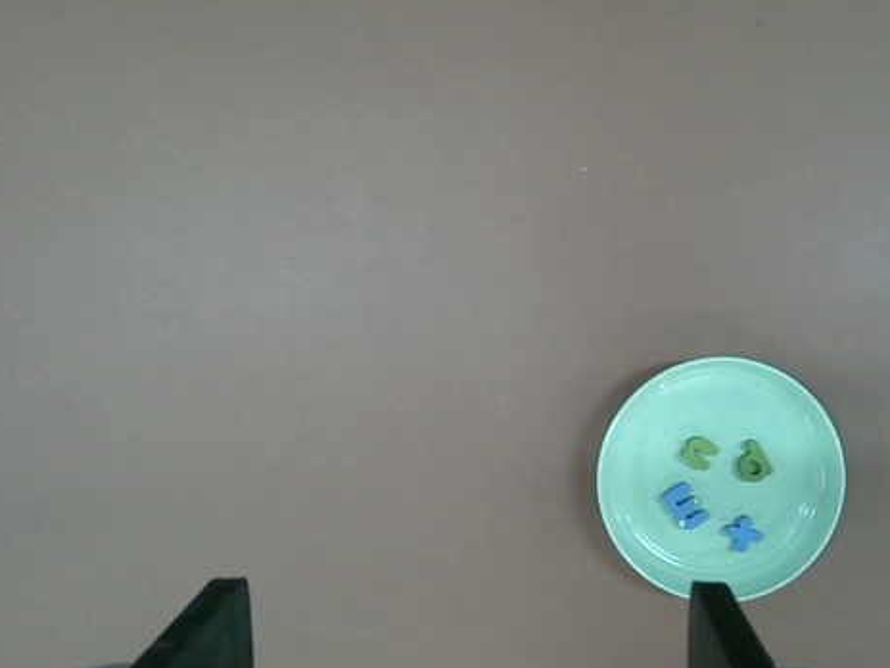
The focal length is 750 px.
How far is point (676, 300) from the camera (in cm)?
62.0
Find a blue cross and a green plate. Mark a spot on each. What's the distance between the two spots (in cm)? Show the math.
Blue cross: at (737, 530), depth: about 61.3 cm
Green plate: at (726, 400), depth: about 61.5 cm
Gap in the image plane: about 10.8 cm
Depth gap = 61.5 - 61.3 = 0.2 cm
Distance = sqrt(gap in the image plane^2 + depth gap^2) = sqrt(10.8^2 + 0.2^2) = 10.8 cm
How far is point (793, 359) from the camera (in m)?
0.620
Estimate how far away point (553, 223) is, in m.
0.620
